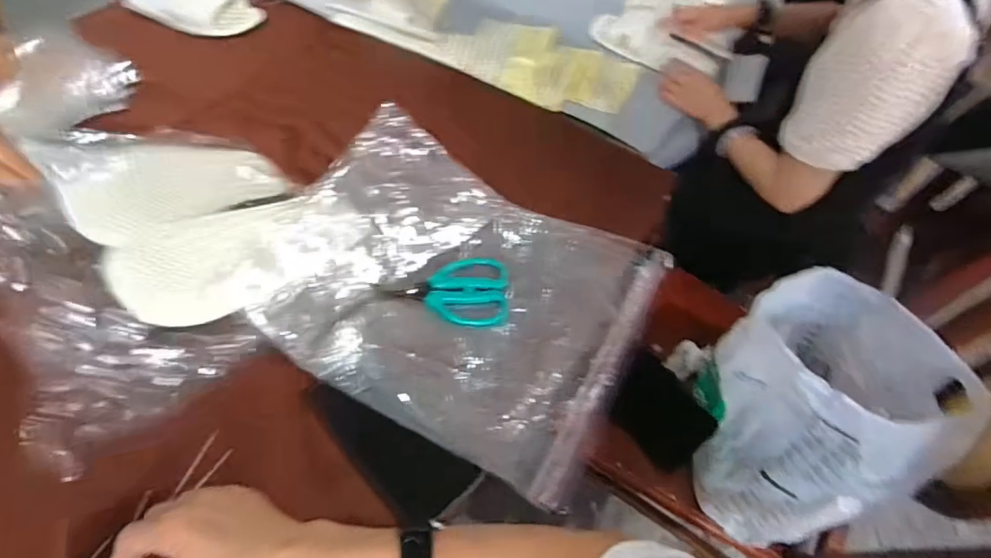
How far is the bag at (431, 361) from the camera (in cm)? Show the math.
Edges: (295, 222), (609, 395)
Real size ≈ 36.0 cm
Apparent size = √((609 - 295)² + (395 - 222)²) = 359 px
Focal length ≈ 510 px
Distance from the camera = focal length × real size / apparent size = 510 × 36.0 / 359 = 51.1 cm
